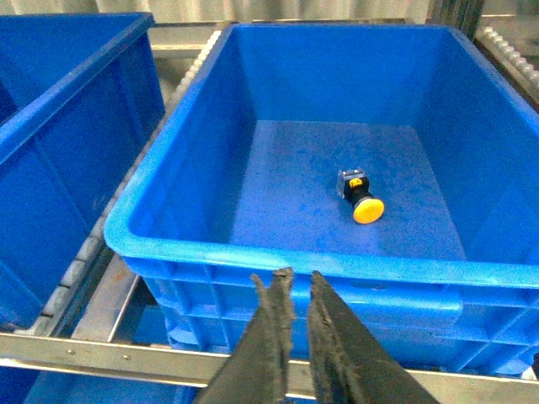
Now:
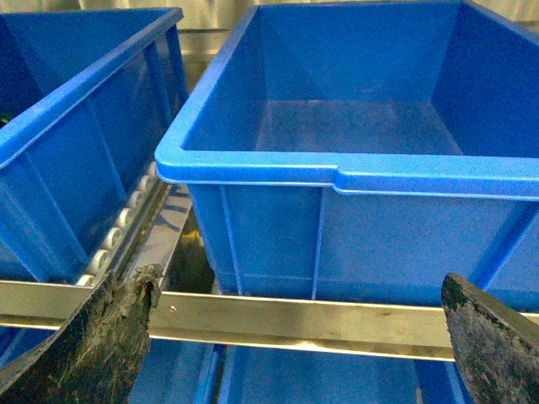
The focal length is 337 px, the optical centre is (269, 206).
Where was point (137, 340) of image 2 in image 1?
on the gripper
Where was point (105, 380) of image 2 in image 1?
on the gripper
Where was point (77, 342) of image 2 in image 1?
on the gripper
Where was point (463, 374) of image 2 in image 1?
on the gripper
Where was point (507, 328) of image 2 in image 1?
on the gripper
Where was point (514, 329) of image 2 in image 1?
on the gripper
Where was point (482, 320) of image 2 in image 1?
on the gripper
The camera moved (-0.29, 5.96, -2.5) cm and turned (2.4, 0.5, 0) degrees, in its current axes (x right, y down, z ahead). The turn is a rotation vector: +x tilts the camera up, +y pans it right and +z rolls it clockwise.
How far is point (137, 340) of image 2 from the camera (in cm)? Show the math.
In image 1: it moves with the camera, so can't triangulate
Depth by eye: about 8.8 cm
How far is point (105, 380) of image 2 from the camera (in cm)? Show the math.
In image 1: it moves with the camera, so can't triangulate
Depth by eye: about 7.6 cm
